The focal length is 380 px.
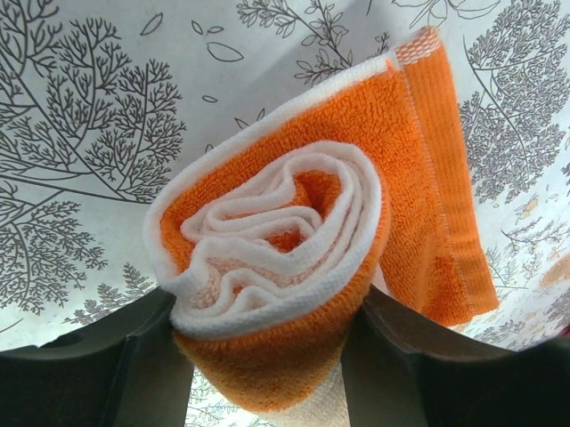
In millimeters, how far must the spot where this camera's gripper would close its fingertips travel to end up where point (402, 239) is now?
59

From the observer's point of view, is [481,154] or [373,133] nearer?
[373,133]

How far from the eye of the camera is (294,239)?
0.114 m

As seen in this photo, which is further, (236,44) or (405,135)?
(405,135)

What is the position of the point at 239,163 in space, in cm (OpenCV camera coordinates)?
(-1.4, -1.6, 12.0)

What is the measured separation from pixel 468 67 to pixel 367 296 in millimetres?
110

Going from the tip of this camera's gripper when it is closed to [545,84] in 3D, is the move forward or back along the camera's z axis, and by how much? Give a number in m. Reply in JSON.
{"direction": "forward", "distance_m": 0.038}

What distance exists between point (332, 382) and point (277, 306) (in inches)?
1.80

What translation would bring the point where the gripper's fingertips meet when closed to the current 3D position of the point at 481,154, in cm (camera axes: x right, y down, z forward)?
(10.6, -5.1, 4.7)

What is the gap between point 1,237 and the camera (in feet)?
0.362

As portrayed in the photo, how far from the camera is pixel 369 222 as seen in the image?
0.110 m

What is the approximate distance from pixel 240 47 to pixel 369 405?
100mm

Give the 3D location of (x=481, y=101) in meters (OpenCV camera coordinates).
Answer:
(0.088, -0.050, 0.173)

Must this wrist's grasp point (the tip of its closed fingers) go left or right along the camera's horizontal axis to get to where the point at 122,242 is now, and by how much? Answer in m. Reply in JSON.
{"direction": "left", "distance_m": 0.050}

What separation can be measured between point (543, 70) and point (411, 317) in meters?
0.156

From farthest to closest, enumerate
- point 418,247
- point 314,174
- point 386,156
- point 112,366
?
point 418,247, point 386,156, point 314,174, point 112,366

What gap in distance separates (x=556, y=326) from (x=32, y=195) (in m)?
0.597

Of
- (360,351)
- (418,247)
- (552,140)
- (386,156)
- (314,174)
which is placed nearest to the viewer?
(360,351)

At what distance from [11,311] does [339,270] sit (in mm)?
112

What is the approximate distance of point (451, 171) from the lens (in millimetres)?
155

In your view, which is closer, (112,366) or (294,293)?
(112,366)

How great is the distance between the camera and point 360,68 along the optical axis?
123mm

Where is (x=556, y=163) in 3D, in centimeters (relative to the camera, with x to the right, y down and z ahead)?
(16.7, -3.1, 23.8)

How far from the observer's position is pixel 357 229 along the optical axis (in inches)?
4.34

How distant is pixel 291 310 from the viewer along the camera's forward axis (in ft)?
0.322

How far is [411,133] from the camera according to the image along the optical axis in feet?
0.453

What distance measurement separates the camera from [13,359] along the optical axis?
0.041 metres
